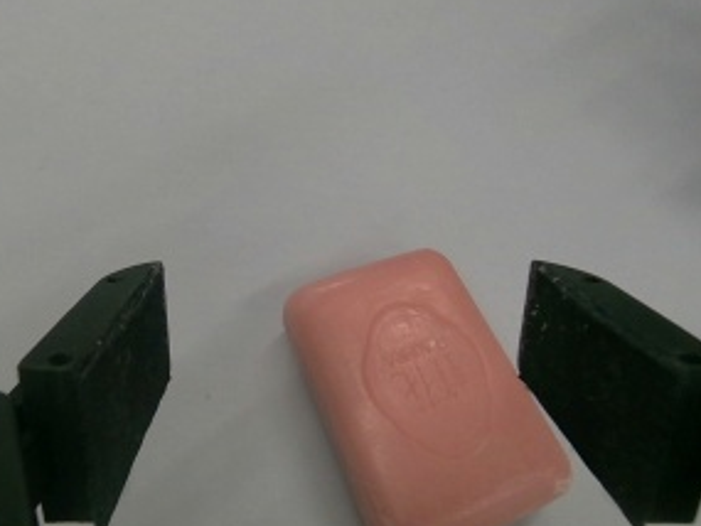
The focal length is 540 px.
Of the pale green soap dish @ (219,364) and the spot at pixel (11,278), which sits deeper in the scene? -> not in the image
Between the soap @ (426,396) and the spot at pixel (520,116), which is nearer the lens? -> the soap @ (426,396)
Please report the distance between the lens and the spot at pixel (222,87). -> 8.8 in
